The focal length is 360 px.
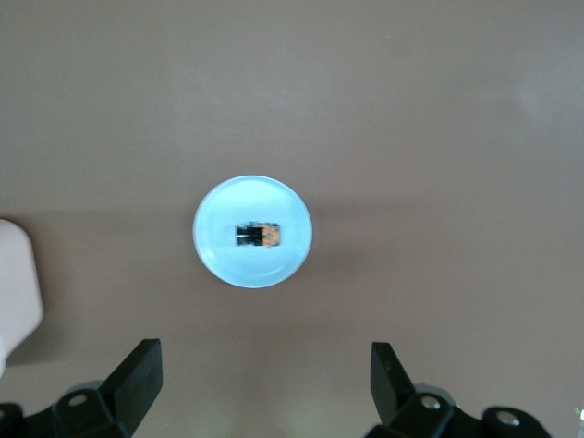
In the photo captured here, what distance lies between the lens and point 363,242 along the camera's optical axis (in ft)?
1.987

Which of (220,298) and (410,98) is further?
(220,298)

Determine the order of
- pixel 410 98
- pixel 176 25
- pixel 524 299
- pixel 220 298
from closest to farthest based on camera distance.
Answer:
pixel 176 25 < pixel 410 98 < pixel 220 298 < pixel 524 299

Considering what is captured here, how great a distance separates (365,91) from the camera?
55.9cm

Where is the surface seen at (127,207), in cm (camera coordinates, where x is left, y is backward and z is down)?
(26.1, -56.8, -1.8)

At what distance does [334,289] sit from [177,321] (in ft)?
0.901

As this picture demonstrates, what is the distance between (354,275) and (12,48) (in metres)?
0.623

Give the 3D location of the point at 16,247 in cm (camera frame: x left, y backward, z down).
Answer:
(40.3, -51.9, 4.1)

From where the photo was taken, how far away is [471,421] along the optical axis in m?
0.103

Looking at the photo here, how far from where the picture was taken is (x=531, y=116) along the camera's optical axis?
58.4 centimetres

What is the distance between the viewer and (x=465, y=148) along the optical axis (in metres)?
0.586

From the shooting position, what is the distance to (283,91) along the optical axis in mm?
551

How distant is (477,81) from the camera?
1.861ft

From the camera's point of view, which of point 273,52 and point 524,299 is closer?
point 273,52

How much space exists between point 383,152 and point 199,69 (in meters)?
0.312

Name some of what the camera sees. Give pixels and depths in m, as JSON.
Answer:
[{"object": "orange switch", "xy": [259, 235], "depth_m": 0.566}]

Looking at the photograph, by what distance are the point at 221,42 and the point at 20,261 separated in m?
0.440

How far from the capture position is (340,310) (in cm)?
62.6
